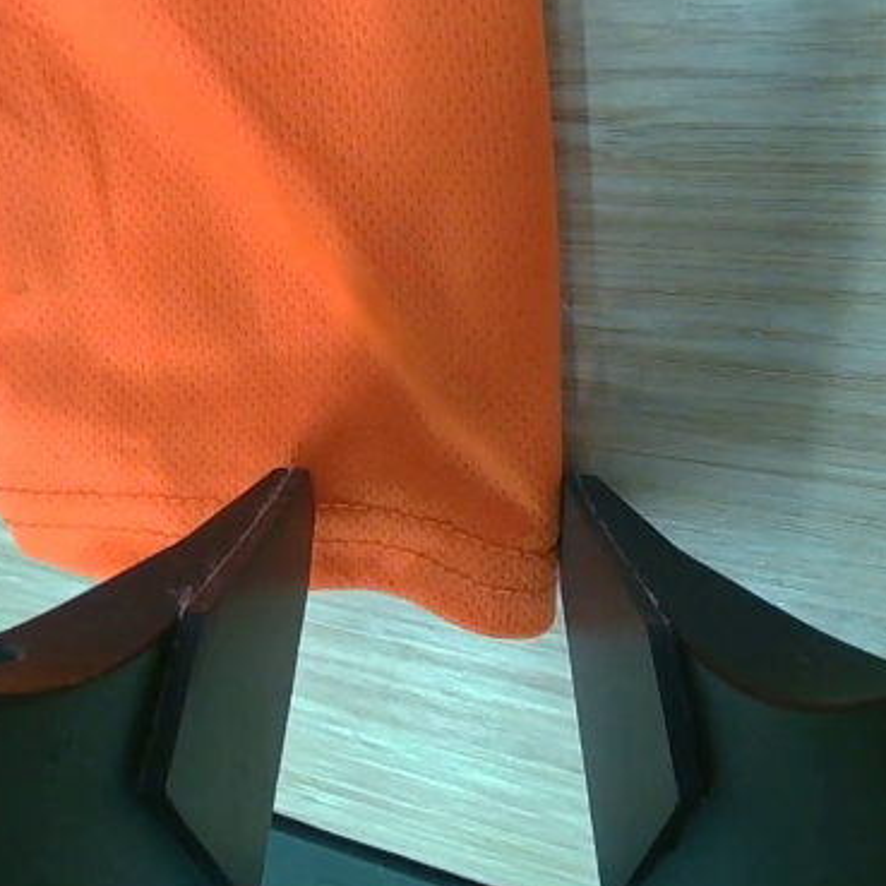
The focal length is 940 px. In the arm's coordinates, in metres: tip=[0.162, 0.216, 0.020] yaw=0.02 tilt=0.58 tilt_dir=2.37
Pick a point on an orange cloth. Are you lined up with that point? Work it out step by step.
Orange cloth: pixel (116, 138)
Spot straight below the gripper: (430, 496)
Gap right in the picture ≈ -0.048 m
Gap up in the picture ≈ 0.053 m
Picture right, in the arm's axes = (cos(yaw), sin(yaw)) = (cos(0.02), sin(0.02)) = (1.000, 0.020)
Picture up, in the arm's axes = (-sin(yaw), cos(yaw)) = (-0.020, 1.000)
Move = gap right × picture right + gap up × picture up = -0.048 × (1.000, 0.020) + 0.053 × (-0.020, 1.000) = (-0.049, 0.052) m
Target = tip + move = (0.162, 0.216) + (-0.049, 0.052) = (0.113, 0.268) m
Length of the move = √((-0.049)² + 0.052²) = 0.071 m
Lined up (within 0.02 m)? 0.071 ≥ 0.02, so no
